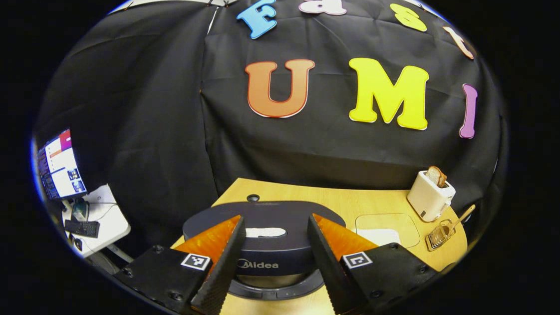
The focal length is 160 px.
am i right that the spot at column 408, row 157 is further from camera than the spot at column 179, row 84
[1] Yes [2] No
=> [2]
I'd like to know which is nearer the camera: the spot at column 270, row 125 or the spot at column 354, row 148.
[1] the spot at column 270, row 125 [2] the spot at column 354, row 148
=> [2]
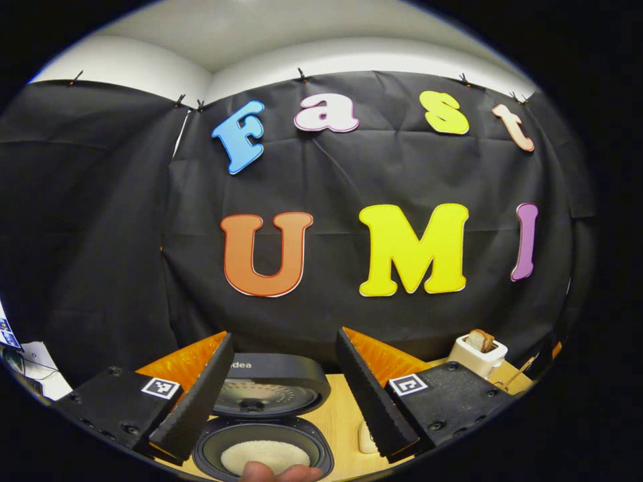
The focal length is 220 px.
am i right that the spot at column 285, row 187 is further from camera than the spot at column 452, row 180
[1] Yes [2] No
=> [1]
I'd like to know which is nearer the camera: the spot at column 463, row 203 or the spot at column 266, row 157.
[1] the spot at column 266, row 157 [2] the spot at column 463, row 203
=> [2]
